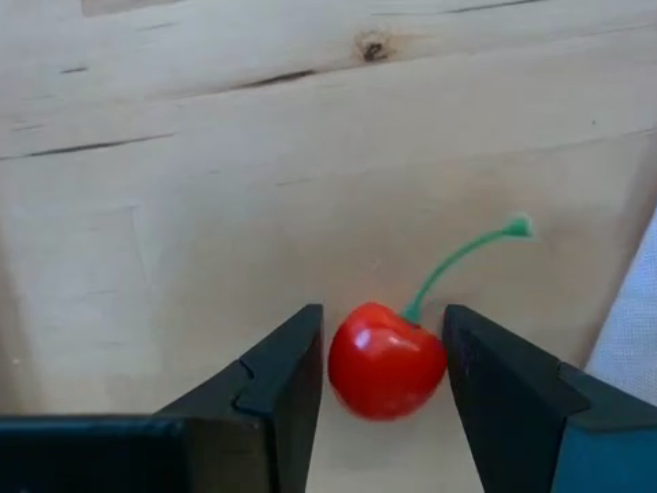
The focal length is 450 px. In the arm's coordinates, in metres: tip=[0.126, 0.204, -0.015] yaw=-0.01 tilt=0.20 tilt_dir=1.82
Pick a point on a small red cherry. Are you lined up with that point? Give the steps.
Small red cherry: at (386, 358)
Spot straight below the gripper: (393, 329)
Offset right in the picture ≈ -0.002 m
Offset up in the picture ≈ -0.001 m
Picture right, in the arm's axes = (cos(yaw), sin(yaw)) = (cos(-0.01), sin(-0.01)) = (1.000, -0.010)
Picture up, in the arm's axes = (-sin(yaw), cos(yaw)) = (0.010, 1.000)
Move = offset right × picture right + offset up × picture up = -0.002 × (1.000, -0.010) + (-0.001) × (0.010, 1.000) = (-0.002, -0.001) m
Goal = tip + move = (0.126, 0.204) + (-0.002, -0.001) = (0.124, 0.203) m
Distance to move = √((-0.002)² + (-0.001)²) = 0.002 m
Lined up (within 0.02 m)? 0.002 < 0.02, so yes
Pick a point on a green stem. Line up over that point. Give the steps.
Green stem: at (518, 230)
Spot straight below the gripper: (393, 329)
Offset right in the picture ≈ 0.030 m
Offset up in the picture ≈ 0.024 m
Picture right, in the arm's axes = (cos(yaw), sin(yaw)) = (cos(-0.01), sin(-0.01)) = (1.000, -0.010)
Picture up, in the arm's axes = (-sin(yaw), cos(yaw)) = (0.010, 1.000)
Move = offset right × picture right + offset up × picture up = 0.030 × (1.000, -0.010) + 0.024 × (0.010, 1.000) = (0.030, 0.024) m
Goal = tip + move = (0.126, 0.204) + (0.030, 0.024) = (0.156, 0.228) m
Distance to move = √(0.030² + 0.024²) = 0.038 m
Lined up before moving (within 0.02 m)? 0.038 ≥ 0.02, so no
